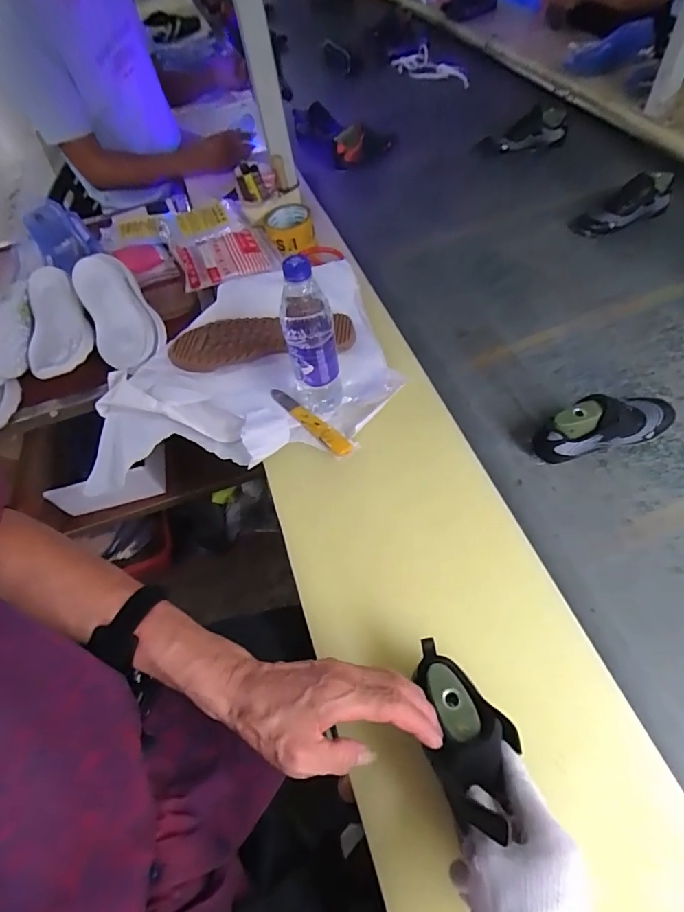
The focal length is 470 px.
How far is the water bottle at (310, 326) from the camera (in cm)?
57.1
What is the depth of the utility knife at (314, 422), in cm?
64.3
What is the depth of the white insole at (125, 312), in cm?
74.5
